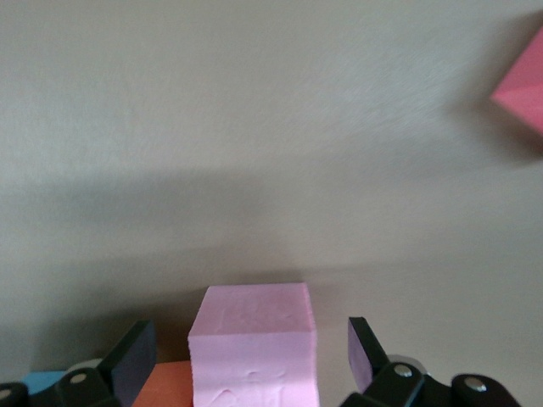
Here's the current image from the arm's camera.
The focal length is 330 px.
Which of the gripper's sides, left or right, faces away from the orange block @ x=162, y=386 from the wrist camera's view? Return JSON.
Answer:
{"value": "right"}
If the pink block @ x=252, y=343 tows the orange block @ x=162, y=386 behind it, which way is the pair heading in the image, left or right? Return JSON.
Answer:
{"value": "right"}
